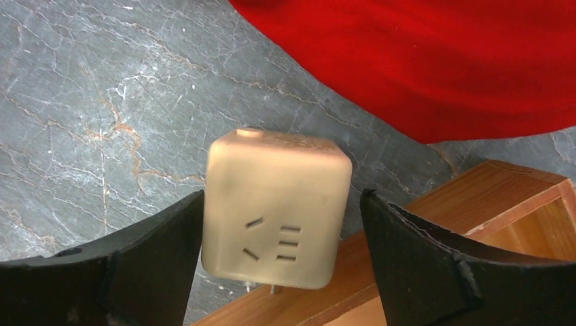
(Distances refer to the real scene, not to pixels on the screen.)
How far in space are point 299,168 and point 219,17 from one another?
97mm

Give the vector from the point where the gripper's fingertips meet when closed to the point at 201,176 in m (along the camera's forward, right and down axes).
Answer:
(0.019, -0.047, -0.010)

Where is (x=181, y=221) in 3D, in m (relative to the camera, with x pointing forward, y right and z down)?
(0.113, -0.041, 0.022)

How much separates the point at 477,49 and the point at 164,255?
129mm

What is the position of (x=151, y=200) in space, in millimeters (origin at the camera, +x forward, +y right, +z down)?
(170, -78, 21)

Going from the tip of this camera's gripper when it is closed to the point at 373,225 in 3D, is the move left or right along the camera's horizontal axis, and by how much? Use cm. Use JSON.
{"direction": "right", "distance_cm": 4.0}

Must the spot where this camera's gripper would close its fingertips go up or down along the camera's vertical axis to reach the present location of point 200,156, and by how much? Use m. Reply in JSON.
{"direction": "up", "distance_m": 0.021}

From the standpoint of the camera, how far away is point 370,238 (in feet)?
0.45

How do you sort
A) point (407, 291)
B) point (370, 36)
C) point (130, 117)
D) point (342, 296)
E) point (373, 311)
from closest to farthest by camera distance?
1. point (407, 291)
2. point (370, 36)
3. point (342, 296)
4. point (130, 117)
5. point (373, 311)

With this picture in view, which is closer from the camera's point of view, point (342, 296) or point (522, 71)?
point (522, 71)

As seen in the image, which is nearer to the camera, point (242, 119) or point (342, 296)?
point (342, 296)

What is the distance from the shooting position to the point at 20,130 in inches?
6.30

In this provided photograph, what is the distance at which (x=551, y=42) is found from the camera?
95mm

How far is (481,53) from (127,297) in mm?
135

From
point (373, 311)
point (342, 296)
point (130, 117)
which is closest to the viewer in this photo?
point (342, 296)

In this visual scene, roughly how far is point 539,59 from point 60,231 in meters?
0.24

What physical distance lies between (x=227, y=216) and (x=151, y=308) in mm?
38

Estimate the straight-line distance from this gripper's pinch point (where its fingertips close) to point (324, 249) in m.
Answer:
0.04

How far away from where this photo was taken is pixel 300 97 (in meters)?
0.16

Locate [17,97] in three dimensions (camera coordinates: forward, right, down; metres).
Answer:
(0.157, -0.145, -0.036)

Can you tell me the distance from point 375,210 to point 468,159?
0.09 meters

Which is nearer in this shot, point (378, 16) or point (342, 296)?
point (378, 16)

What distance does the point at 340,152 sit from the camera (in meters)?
0.12

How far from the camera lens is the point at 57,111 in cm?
15.9

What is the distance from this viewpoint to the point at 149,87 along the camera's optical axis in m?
0.16

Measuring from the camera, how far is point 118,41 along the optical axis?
153 millimetres

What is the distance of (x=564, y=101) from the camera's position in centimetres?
10.5
